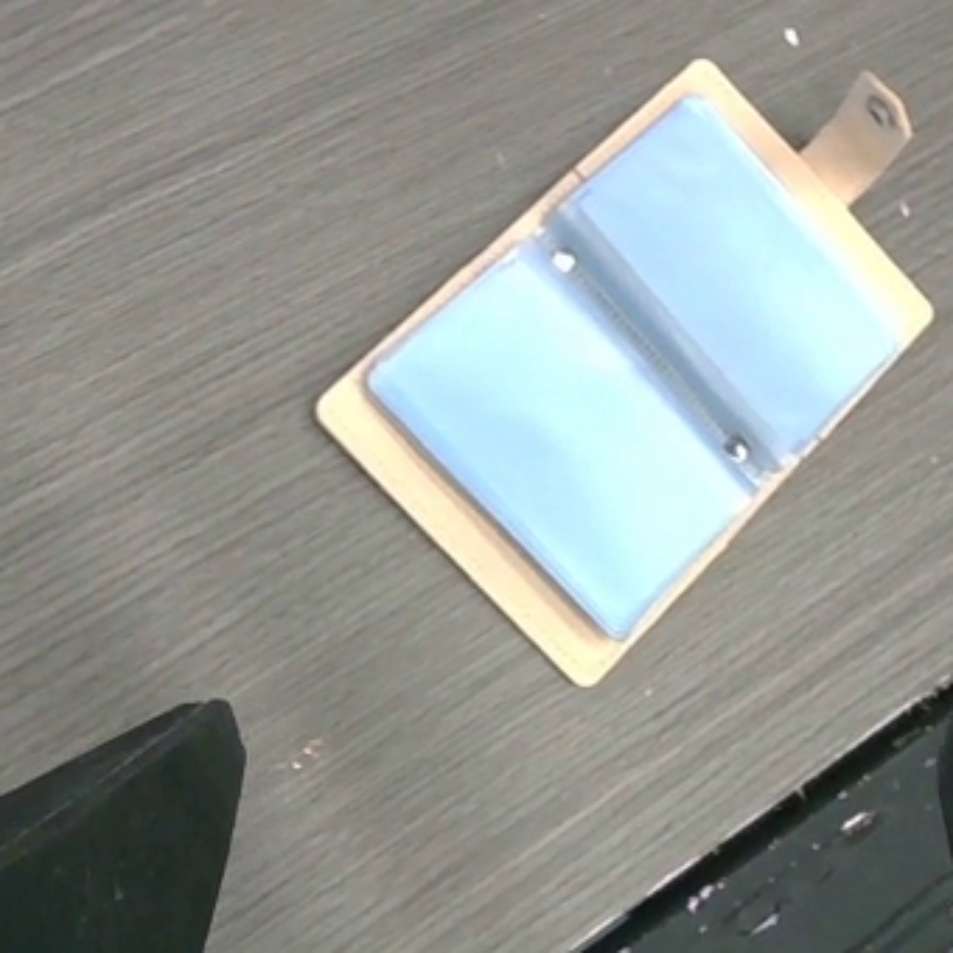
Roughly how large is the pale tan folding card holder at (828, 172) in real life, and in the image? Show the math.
Physical size ≈ 17.4 cm
Edge pixels: (445, 553), (901, 104)
Apparent size = √((901 − 445)² + (553 − 104)²) = 640 px
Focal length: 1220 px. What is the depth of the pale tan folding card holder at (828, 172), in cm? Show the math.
Distance = focal length × physical size ÷ apparent size = 1220 × 17.4 ÷ 640 = 33.2 cm
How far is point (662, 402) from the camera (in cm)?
33.3
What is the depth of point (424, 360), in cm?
31.2
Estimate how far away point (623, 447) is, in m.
0.328
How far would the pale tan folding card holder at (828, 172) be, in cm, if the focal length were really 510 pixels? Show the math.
Distance = focal length × physical size ÷ apparent size = 510 × 17.4 ÷ 640 = 13.9 cm
